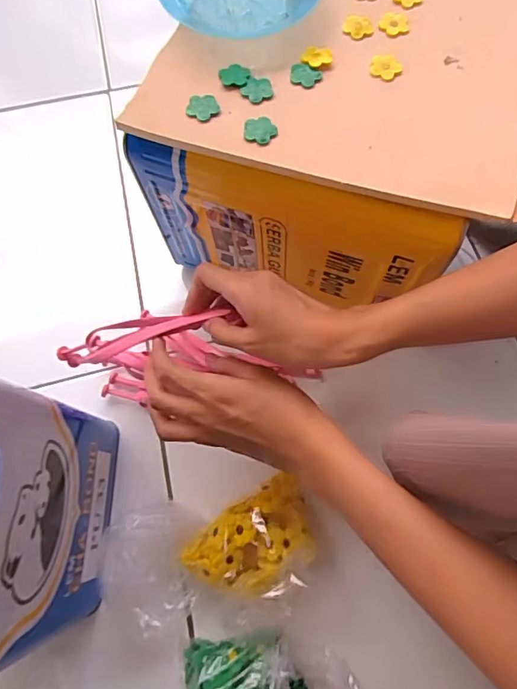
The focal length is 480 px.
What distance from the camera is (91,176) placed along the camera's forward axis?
71.8cm

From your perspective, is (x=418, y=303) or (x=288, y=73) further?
(x=288, y=73)

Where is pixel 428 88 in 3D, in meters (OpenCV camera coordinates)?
(0.126, -0.189, 0.323)

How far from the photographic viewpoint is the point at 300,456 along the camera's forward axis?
328 mm

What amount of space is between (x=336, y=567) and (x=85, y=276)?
0.59m

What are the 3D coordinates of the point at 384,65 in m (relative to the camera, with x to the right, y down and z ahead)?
(0.094, -0.209, 0.326)

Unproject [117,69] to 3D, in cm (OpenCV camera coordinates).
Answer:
(-39.9, -77.6, 127.0)

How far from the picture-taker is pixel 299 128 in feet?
1.05

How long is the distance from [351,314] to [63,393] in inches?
13.27

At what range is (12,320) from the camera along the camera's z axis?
79.1 centimetres

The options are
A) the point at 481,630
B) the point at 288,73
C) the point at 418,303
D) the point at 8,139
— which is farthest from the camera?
the point at 8,139

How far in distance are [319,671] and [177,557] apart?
14.8 centimetres

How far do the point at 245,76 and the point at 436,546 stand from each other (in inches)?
12.89

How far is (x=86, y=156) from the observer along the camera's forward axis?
27.28 inches

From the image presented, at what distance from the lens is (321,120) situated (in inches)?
12.65

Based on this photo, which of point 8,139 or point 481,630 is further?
point 8,139

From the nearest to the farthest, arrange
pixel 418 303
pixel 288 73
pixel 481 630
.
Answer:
pixel 481 630
pixel 418 303
pixel 288 73

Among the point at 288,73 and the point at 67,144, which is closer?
the point at 288,73

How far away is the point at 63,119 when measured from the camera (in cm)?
64.6

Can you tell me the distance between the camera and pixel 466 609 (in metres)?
0.26

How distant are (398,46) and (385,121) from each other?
0.07 meters

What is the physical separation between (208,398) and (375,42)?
29.6 cm

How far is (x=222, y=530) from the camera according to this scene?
0.43 m
